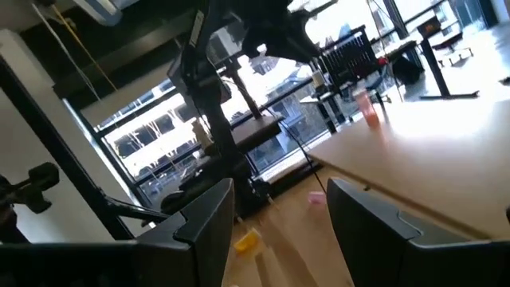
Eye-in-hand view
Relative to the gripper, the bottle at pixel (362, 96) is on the right.
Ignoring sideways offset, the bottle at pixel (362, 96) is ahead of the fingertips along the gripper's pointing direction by 15.1 inches.
